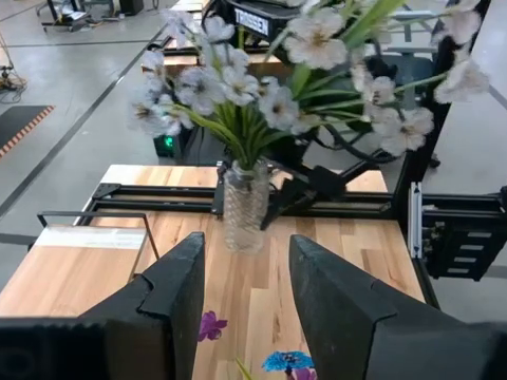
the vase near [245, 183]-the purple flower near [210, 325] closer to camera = The vase.
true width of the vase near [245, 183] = 5.2 cm.
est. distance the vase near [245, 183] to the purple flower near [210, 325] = 33.7 cm.
